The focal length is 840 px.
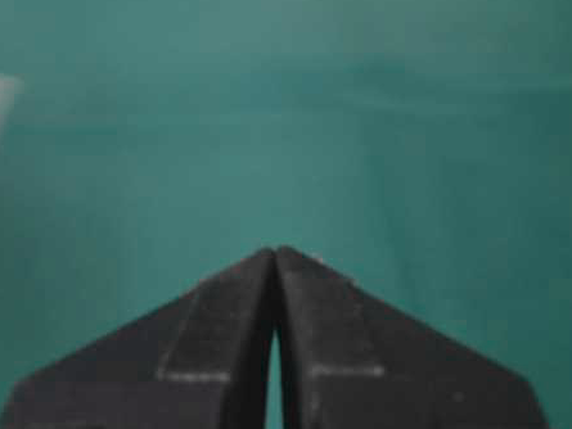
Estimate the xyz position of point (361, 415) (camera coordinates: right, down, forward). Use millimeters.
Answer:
(7, 20, 80)

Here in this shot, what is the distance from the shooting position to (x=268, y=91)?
0.405 meters

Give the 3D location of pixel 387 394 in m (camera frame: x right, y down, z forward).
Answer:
(0.010, 0.018, 0.084)

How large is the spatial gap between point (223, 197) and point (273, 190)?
2.2 centimetres

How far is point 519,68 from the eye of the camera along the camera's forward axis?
16.85 inches

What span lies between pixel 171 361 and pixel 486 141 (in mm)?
318

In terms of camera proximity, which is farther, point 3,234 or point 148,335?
point 3,234

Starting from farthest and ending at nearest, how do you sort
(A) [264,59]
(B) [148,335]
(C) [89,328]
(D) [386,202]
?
(A) [264,59]
(D) [386,202]
(C) [89,328]
(B) [148,335]

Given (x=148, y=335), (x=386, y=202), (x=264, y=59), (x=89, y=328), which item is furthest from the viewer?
(x=264, y=59)

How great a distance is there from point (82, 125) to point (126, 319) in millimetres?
111

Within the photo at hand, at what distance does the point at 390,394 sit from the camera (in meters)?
0.084

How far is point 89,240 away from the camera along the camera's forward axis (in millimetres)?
338

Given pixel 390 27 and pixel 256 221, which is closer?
pixel 256 221

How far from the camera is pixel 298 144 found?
1.254 ft

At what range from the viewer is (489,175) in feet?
1.231

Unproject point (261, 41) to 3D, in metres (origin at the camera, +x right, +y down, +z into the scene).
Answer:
(-0.013, -0.088, 0.431)

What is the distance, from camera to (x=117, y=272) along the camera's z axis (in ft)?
1.075

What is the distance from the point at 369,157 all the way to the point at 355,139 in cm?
1.3

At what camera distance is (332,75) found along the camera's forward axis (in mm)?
416

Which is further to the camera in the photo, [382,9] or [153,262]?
[382,9]

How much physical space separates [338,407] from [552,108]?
356mm

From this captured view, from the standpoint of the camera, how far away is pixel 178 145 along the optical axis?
0.378 m

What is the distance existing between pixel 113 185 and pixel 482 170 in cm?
16.3
